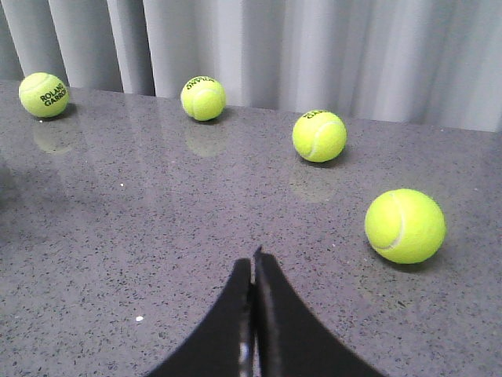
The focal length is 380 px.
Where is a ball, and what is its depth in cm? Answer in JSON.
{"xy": [405, 224], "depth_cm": 32.2}
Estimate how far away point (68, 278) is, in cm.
33.4
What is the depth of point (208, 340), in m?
0.07
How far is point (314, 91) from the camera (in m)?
0.62
